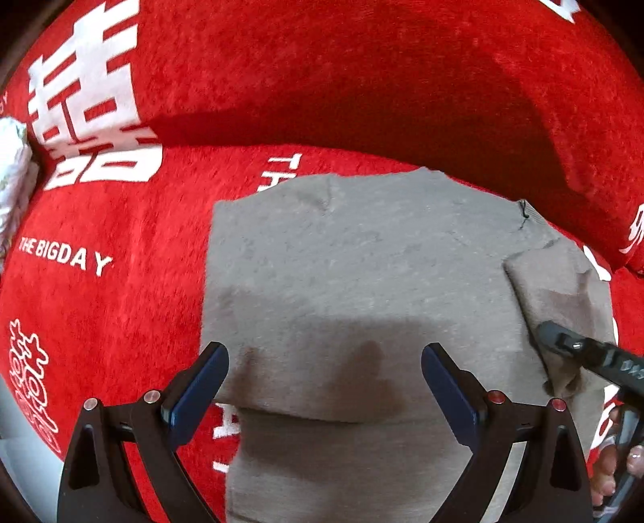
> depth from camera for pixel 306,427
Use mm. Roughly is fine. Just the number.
139
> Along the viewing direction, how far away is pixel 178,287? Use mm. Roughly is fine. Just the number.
193
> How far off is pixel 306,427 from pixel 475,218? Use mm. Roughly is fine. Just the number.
241
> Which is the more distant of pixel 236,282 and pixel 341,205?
pixel 341,205
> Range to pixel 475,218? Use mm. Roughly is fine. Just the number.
216
